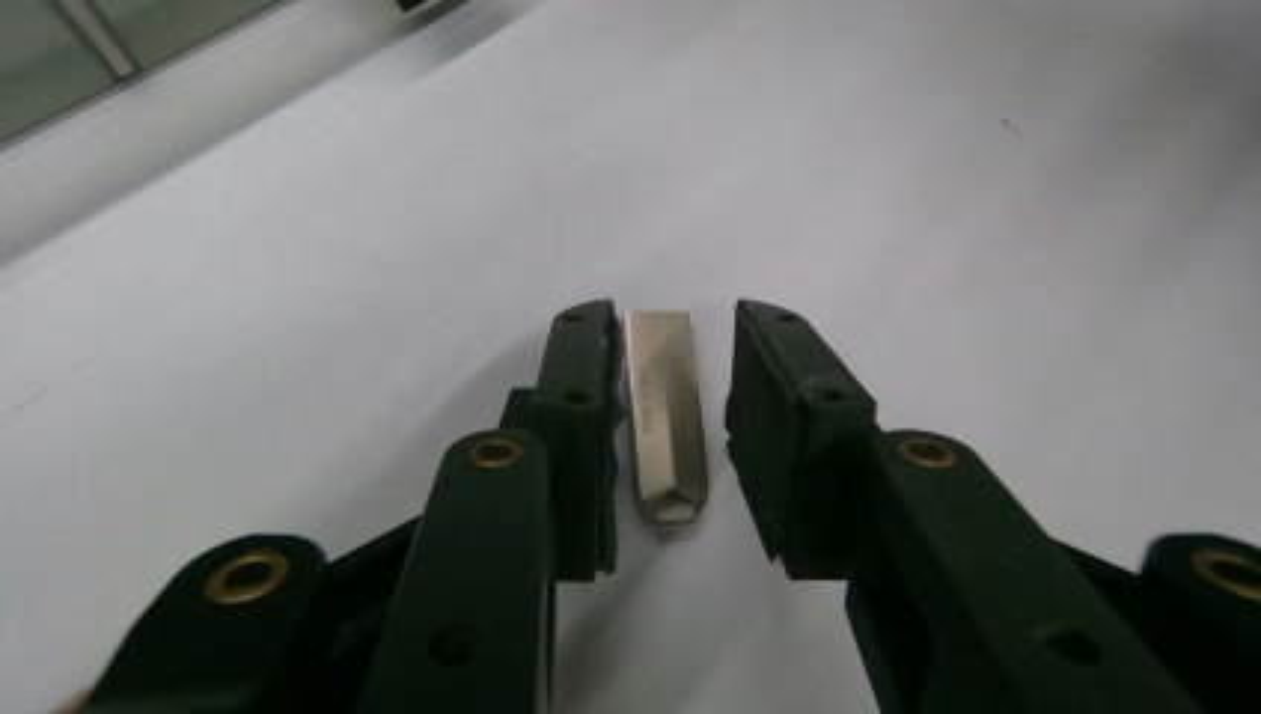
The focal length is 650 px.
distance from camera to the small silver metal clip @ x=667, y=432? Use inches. 4.2 in.
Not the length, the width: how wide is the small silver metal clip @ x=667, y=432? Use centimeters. 1.1 cm.
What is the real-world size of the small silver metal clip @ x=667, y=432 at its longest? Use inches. 1.5 in.
